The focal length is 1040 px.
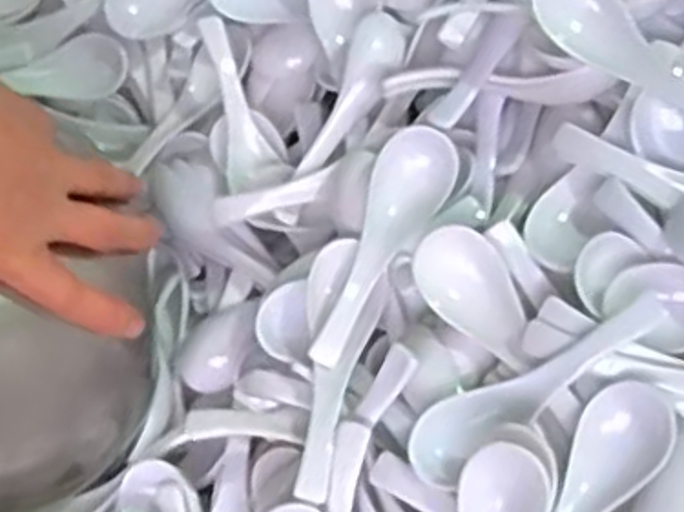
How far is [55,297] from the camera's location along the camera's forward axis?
43.2 centimetres

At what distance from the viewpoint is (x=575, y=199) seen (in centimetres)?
46.5

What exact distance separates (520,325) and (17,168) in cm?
21.4

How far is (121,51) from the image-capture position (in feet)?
1.910

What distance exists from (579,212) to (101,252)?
0.212 meters

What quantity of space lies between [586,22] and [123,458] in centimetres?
30.8

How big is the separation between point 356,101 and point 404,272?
0.336 feet

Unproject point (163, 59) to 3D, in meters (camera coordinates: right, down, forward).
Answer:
(-0.102, -0.112, 0.591)

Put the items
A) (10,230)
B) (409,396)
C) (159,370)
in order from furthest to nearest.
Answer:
(159,370) > (409,396) > (10,230)

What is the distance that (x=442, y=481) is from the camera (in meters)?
0.425

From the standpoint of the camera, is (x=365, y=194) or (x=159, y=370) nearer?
(x=365, y=194)

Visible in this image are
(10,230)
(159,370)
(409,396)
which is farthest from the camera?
(159,370)

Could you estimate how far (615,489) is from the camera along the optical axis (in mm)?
401

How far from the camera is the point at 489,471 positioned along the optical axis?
15.85 inches

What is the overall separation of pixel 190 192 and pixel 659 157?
0.807 feet

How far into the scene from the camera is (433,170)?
47.9cm

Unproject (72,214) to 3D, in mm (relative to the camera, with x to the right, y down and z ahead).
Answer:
(-114, -18, 439)

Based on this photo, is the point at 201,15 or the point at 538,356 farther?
the point at 201,15

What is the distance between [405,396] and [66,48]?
28.3 cm

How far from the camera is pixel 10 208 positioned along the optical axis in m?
0.401

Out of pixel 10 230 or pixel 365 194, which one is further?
pixel 365 194

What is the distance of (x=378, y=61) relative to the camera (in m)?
0.530

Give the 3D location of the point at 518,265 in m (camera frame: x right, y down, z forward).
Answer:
(0.077, 0.004, 0.450)
